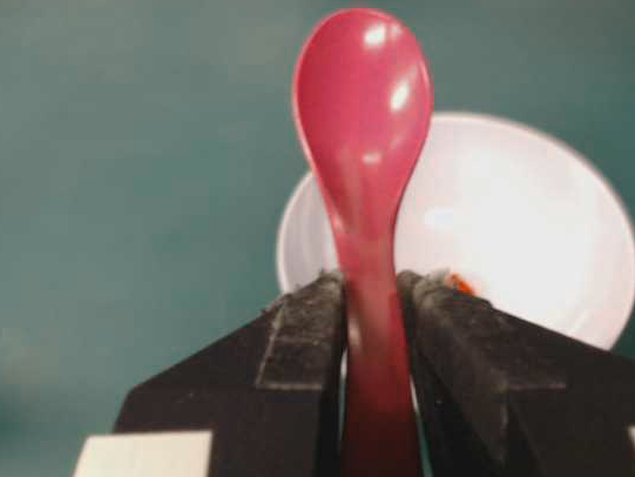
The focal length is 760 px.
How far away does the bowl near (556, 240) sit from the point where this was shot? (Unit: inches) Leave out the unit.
14.3

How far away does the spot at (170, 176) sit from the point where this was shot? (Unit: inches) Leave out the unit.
17.5

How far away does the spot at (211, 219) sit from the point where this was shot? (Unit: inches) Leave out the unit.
16.8

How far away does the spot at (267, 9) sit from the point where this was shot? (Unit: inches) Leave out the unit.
20.9

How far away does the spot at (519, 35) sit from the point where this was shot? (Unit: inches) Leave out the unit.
19.7

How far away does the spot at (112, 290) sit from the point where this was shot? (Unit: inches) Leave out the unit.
15.8

